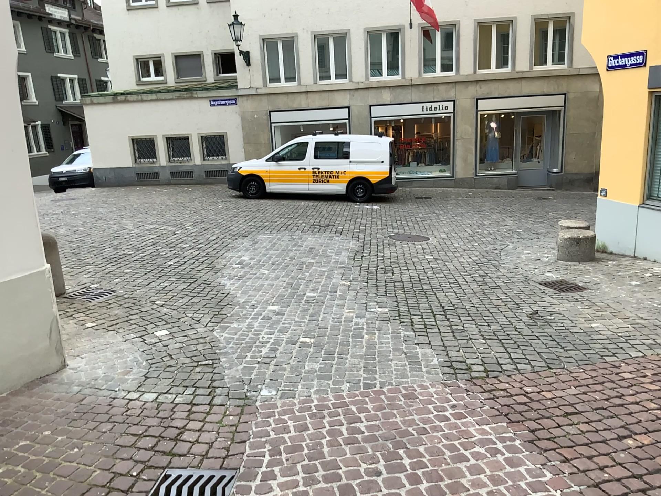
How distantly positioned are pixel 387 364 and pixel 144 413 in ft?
5.66

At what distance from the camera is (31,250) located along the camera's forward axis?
3.69 meters

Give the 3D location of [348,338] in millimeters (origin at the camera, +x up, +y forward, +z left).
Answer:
(-745, 4543, -196)

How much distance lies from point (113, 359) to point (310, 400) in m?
1.58

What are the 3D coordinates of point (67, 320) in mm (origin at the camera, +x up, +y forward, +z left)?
(-635, 4848, 2273)

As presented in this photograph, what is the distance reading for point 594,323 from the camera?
489 centimetres

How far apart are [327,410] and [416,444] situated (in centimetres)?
63

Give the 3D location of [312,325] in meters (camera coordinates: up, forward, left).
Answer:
(-0.68, 4.82, 0.11)

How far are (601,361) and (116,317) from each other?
13.2 feet

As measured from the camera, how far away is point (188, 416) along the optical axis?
3.28 metres

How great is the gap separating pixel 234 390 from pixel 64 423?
102 cm

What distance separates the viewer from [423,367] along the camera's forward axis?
401 cm

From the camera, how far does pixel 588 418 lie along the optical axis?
126 inches

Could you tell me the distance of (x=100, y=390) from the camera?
359cm

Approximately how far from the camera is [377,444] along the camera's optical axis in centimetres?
294

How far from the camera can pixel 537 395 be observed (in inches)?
139

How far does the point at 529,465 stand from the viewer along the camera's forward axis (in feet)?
8.97
